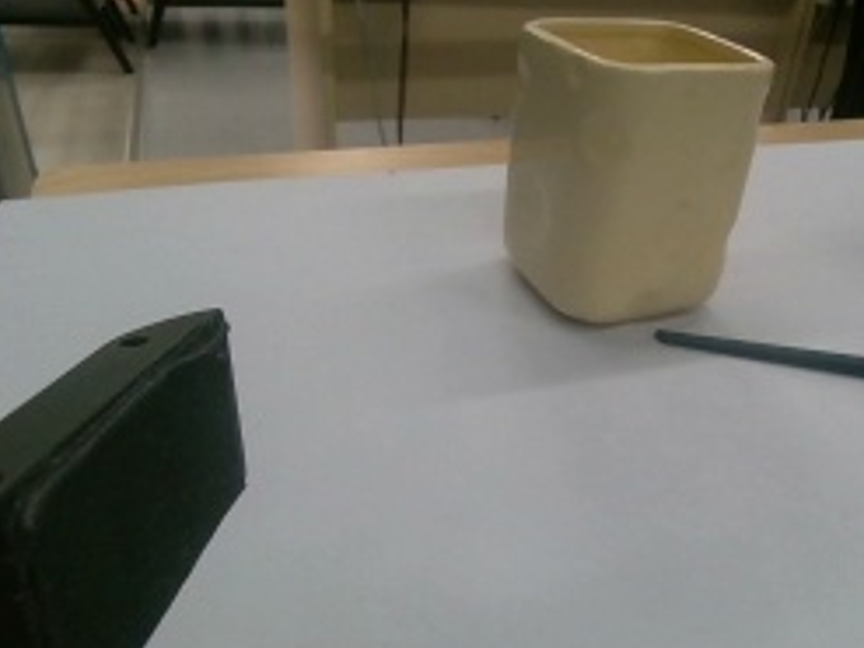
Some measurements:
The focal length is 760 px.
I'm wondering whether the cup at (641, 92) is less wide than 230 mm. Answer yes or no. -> Yes.
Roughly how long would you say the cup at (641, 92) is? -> Roughly 13.7 cm.
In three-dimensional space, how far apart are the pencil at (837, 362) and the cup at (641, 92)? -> Looks like 14.0 cm.
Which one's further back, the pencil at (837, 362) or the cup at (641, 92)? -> The pencil, by depth.
